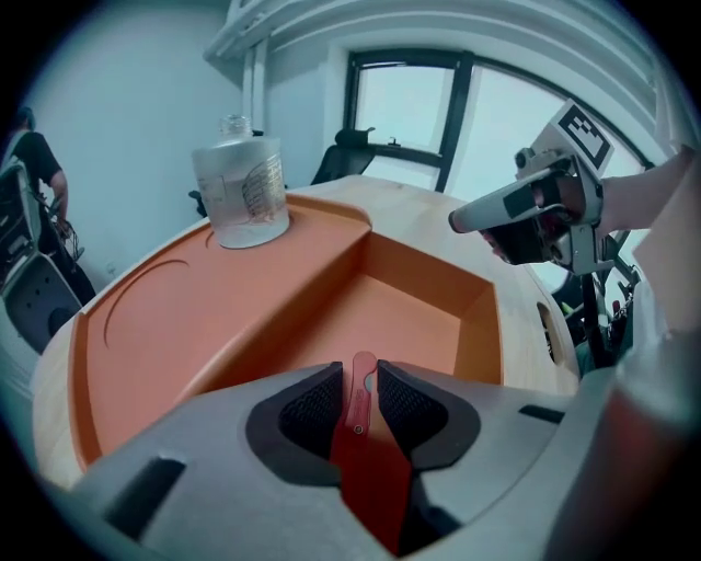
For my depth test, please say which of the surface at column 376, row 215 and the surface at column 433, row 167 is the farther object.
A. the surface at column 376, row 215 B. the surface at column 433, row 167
B
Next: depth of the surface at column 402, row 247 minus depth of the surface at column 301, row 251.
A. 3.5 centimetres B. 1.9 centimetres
A
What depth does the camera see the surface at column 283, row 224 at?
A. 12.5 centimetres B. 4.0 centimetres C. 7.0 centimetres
A
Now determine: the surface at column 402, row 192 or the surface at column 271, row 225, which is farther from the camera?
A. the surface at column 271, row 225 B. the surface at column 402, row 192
B
